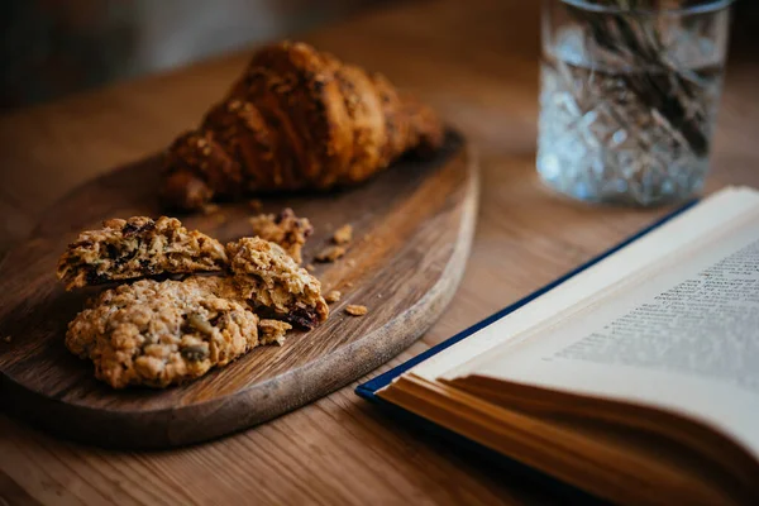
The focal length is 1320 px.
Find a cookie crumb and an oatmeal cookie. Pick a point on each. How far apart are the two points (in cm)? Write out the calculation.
Cookie crumb: pixel (283, 230), depth ≈ 57.5 cm
Oatmeal cookie: pixel (160, 333), depth ≈ 48.5 cm
Offset in the image plane ≈ 5.5 cm
Depth offset = 57.5 - 48.5 = 9.0 cm
Total distance = √(offset in the image plane² + depth offset²) = √(5.5² + 9.0²) = 10.5 cm
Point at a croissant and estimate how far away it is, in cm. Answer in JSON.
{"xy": [295, 130], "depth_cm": 61.6}
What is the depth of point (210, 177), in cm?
61.2
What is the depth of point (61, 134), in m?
0.752
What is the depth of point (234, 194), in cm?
62.4
